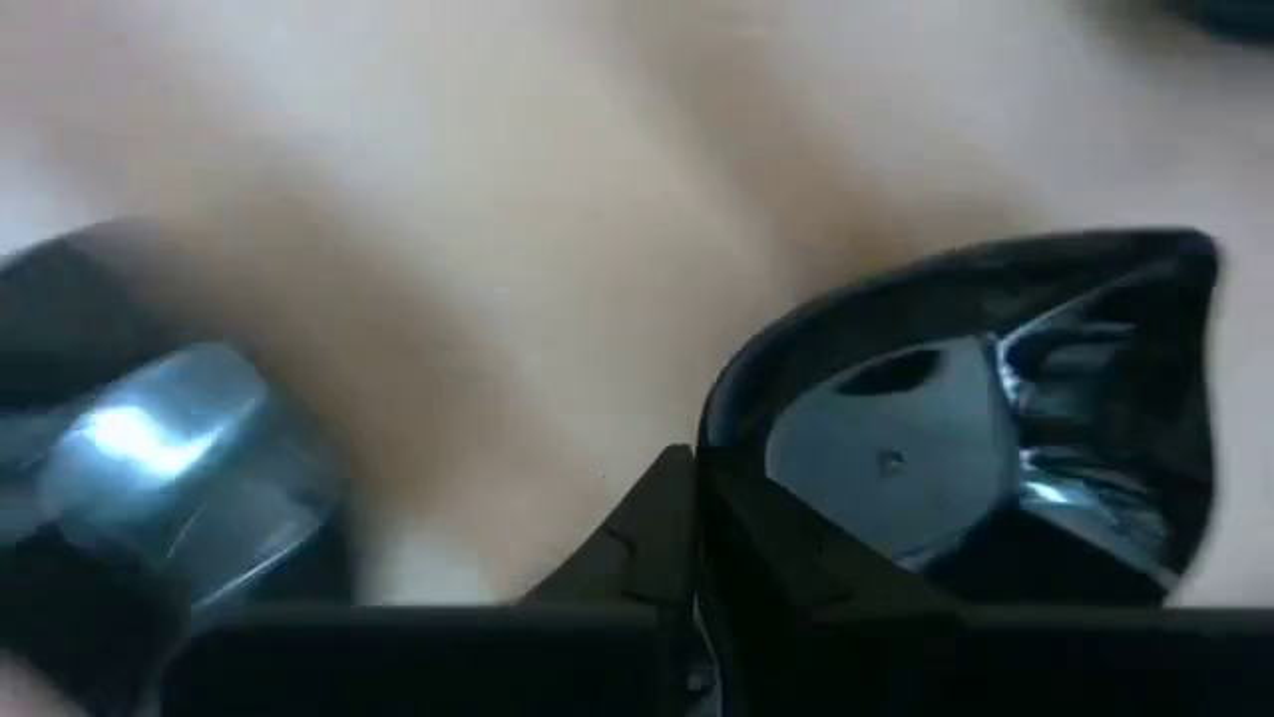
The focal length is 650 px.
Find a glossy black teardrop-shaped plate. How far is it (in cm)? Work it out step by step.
Pixel: (966, 405)
Edges: (708, 408), (1207, 417)
Span in pixels = √((1207 - 708)² + (417 - 408)²) = 499 px
True span ≈ 7.7 cm
Distance = focal length · true span / span in pixels = 650 · 7.7 / 499 = 10.0 cm
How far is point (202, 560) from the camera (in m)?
0.105
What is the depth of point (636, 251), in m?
0.111
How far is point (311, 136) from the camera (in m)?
0.106
